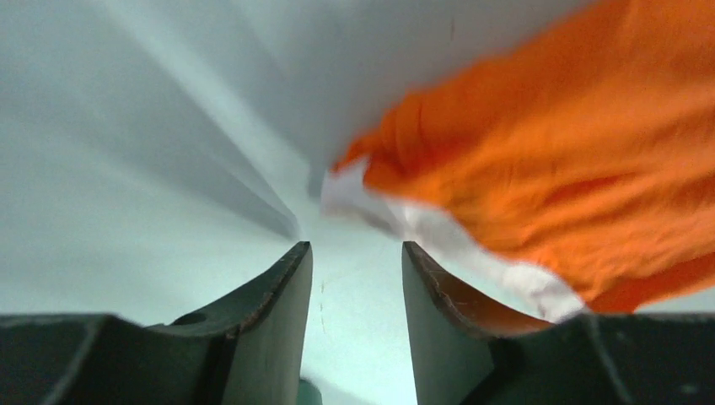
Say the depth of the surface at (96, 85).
Roughly 9.5 cm.
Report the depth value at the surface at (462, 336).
Roughly 6.3 cm.
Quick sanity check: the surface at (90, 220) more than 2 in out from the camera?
Yes.
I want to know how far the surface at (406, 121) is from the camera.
Roughly 11.0 cm.
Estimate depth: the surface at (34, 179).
Roughly 11.3 cm.
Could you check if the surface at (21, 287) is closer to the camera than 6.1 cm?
No.
